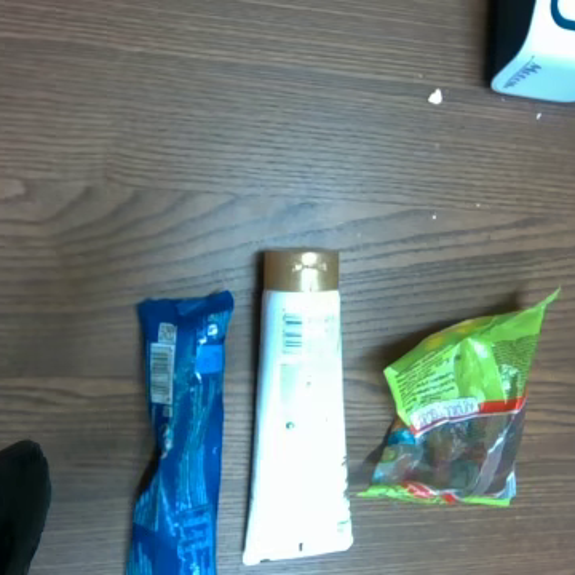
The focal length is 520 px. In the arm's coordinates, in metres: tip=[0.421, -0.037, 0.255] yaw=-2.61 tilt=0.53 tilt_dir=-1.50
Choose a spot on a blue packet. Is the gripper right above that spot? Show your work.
Blue packet: at (181, 321)
Going straight down, the gripper lands at: (218, 347)
Offset right in the image ≈ -0.022 m
Offset up in the image ≈ 0.015 m
Image right, in the arm's axes = (cos(yaw), sin(yaw)) = (cos(-2.61), sin(-2.61)) = (-0.862, -0.507)
Image up, in the arm's axes = (-sin(yaw), cos(yaw)) = (0.507, -0.862)
Move = offset right × image right + offset up × image up = -0.022 × (-0.862, -0.507) + 0.015 × (0.507, -0.862) = (0.027, -0.002) m
Target = tip + move = (0.421, -0.037) + (0.027, -0.002) = (0.448, -0.039) m
Length of the move = √(0.027² + (-0.002)²) = 0.027 m
Lined up (within 0.02 m)? 0.027 ≥ 0.02, so no
